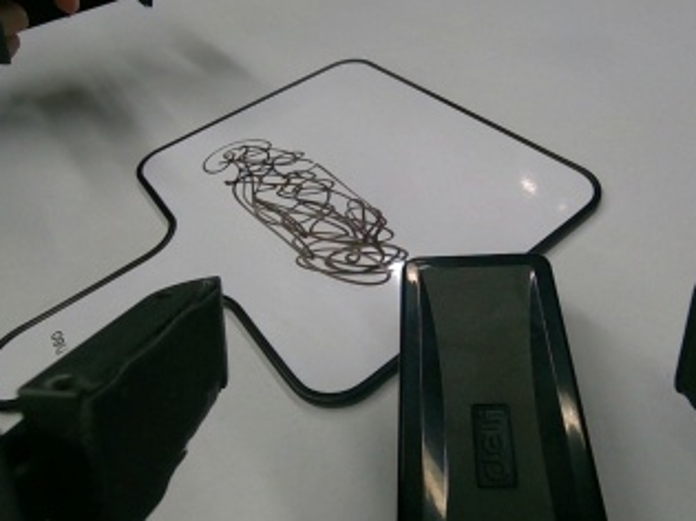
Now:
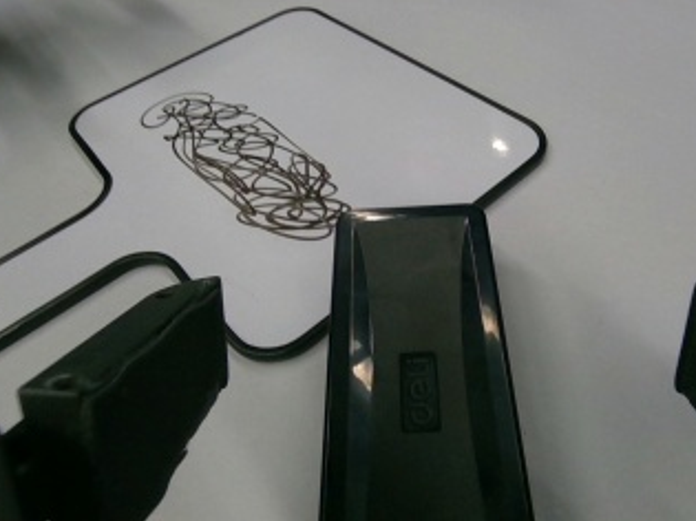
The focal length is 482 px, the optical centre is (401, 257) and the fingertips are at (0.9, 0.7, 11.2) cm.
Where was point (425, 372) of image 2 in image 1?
[498, 424]
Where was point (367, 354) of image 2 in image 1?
[439, 404]
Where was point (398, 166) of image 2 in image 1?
[454, 213]
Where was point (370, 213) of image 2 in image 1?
[434, 261]
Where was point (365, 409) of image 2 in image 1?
[440, 462]
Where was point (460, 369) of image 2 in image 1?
[534, 422]
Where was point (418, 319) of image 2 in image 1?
[489, 369]
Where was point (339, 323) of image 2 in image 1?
[408, 371]
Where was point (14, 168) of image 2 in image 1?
[86, 210]
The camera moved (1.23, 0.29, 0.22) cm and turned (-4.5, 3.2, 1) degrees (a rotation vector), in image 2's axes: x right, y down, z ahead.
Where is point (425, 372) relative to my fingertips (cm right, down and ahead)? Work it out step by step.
In image 1: (498, 424)
Lens distortion: small
Without the rotation = (498, 424) rotated by (4.5, -3.2, -1) degrees = (471, 380)
Parallax in x = 471 − 425 = 46 px
Pixels from centre = 471 − 401 = 70 px
Depth = (focal length × move right − pixels from centre × move ahead) ÷ parallax = (482 × 1.23 − 70 × 0.22) ÷ 46 = (592.86 − 15.4) ÷ 46 = 577.46 ÷ 46 = 12.6 cm
Right of the camera = (x − centre x) × depth ÷ focal length = (425 − 401) × 12.6 ÷ 482 = 0.6 cm
Down from the camera = (y − centre y) × depth ÷ focal length = (372 − 257) × 12.6 ÷ 482 = 3.0 cm
From the fingertips = (right, down, depth) − fingertips = (0.6, 3.0, 12.6) − (0.9, 0.7, 11.2) = (-0.3, 2.3, 1.4) cm
If I closed now, would that point be between the fingertips? no
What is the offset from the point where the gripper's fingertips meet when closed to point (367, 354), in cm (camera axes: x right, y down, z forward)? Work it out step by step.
In image 1: (439, 404)
Lens distortion: small
Without the rotation = (439, 404) rotated by (4.5, -3.2, -1) degrees = (414, 363)
Parallax in x = 414 − 367 = 47 px
Pixels from centre = 414 − 401 = 13 px
Depth = (focal length × move right − pixels from centre × move ahead) ÷ parallax = (482 × 1.23 − 13 × 0.22) ÷ 47 = (592.86 − 2.86) ÷ 47 = 590 ÷ 47 = 12.6 cm
Right of the camera = (x − centre x) × depth ÷ focal length = (367 − 401) × 12.6 ÷ 482 = -0.9 cm
Down from the camera = (y − centre y) × depth ÷ focal length = (354 − 257) × 12.6 ÷ 482 = 2.5 cm
From the fingertips = (right, down, depth) − fingertips = (-0.9, 2.5, 12.6) − (0.9, 0.7, 11.2) = (-1.8, 1.8, 1.4) cm
If I closed now, would that point be between the fingertips? no
